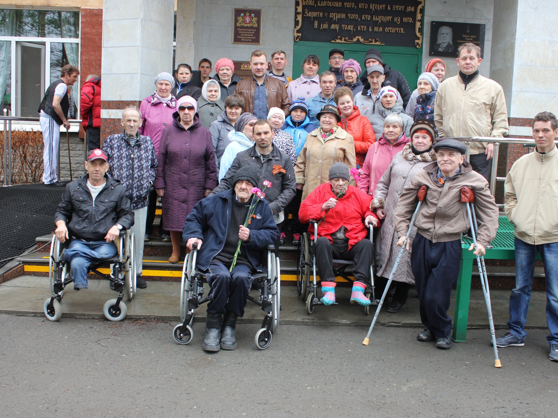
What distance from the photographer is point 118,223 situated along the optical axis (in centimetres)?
524

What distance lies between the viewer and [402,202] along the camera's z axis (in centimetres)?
483

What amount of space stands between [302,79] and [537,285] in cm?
393

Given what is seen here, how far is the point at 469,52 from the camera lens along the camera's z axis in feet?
18.9

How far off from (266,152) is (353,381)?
268 cm

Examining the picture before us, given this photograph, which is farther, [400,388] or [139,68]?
[139,68]

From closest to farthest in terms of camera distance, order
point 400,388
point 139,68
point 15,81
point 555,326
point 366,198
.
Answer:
point 400,388 → point 555,326 → point 366,198 → point 139,68 → point 15,81

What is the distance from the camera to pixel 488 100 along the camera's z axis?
5839mm

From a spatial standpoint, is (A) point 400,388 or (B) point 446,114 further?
(B) point 446,114

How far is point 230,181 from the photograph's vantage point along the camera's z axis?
565cm

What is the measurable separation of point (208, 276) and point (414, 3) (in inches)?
306

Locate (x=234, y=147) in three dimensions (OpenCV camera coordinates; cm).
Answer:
(-50, -70, 611)

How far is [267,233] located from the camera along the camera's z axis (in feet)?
15.7

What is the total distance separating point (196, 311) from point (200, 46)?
6280 mm

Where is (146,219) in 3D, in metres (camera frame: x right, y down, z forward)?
(-1.53, 0.12, 6.28)

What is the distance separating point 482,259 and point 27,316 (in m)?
4.15

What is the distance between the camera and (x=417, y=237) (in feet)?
15.8

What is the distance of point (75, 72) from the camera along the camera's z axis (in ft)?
27.9

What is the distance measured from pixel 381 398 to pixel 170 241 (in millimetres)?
3700

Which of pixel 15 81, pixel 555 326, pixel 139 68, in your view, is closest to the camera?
pixel 555 326

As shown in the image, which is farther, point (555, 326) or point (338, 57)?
point (338, 57)

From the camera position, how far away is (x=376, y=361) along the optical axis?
4.33 metres

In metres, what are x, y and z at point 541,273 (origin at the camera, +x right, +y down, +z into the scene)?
(3.05, 0.76, 6.40)
